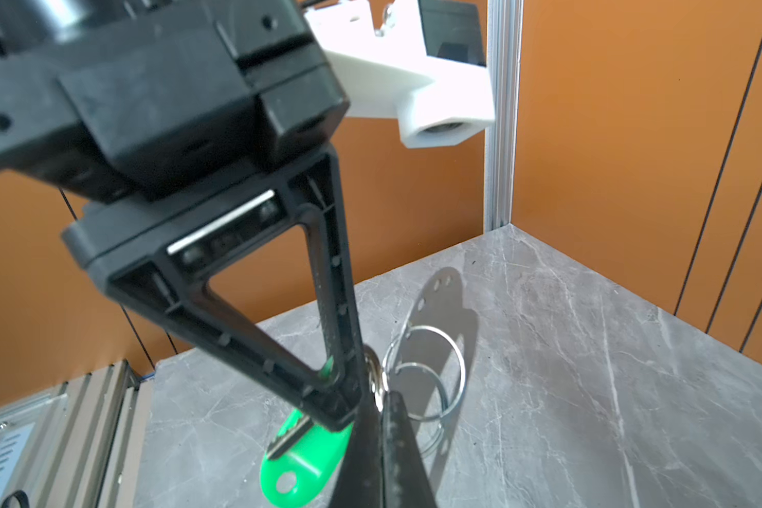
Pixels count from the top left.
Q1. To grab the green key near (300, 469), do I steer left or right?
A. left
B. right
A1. A.

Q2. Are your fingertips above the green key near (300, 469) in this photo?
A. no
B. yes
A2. B.

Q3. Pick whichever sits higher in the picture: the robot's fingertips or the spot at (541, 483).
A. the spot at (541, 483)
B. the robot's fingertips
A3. B.

